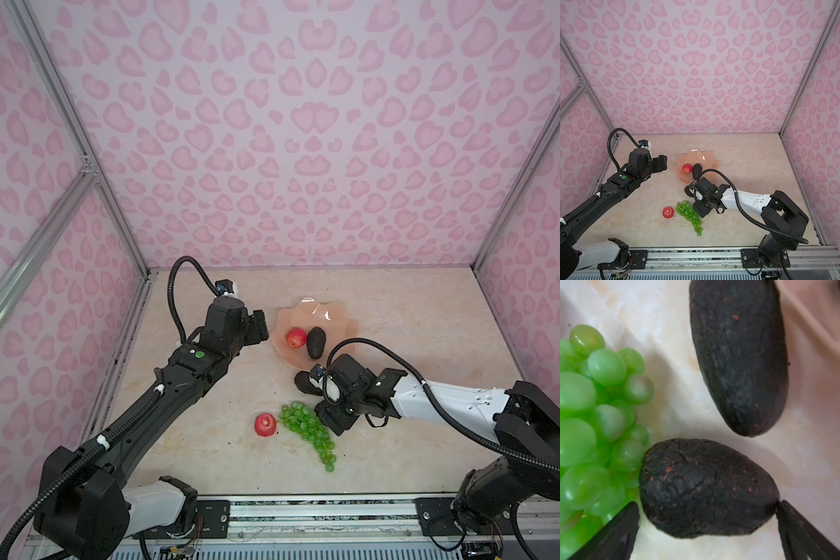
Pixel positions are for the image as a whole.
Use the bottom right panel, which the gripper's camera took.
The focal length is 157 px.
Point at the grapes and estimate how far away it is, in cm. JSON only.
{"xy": [568, 438], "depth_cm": 6.5}
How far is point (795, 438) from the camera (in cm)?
12.3
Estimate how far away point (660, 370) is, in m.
0.122
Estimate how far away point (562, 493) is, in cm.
6.9
